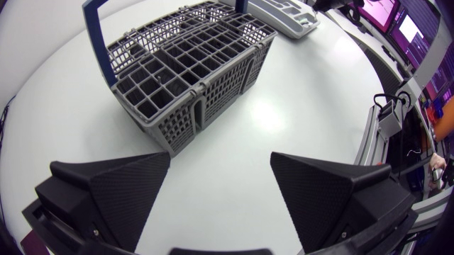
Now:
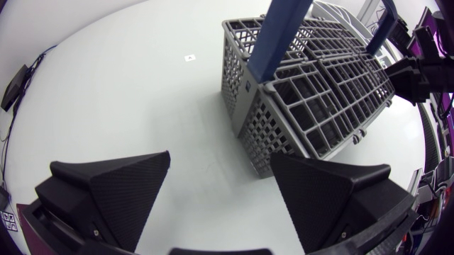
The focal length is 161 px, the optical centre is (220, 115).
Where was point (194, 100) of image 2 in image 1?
[111, 116]
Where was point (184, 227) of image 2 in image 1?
hidden
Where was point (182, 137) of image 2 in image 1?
[107, 145]
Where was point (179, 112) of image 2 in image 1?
[103, 128]
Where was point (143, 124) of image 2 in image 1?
[83, 145]
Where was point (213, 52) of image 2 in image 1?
hidden
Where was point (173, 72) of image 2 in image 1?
[96, 100]
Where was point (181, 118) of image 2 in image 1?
[105, 132]
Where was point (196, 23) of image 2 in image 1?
hidden
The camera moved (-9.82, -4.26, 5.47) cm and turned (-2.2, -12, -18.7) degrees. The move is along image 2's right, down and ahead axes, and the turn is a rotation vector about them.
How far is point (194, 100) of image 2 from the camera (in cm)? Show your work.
Match in image 1: (111, 116)
Lens distortion: too large to triangulate
Depth by eye: about 23.2 cm
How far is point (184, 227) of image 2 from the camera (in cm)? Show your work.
Match in image 1: hidden, so can't triangulate
Depth by eye: about 15.5 cm
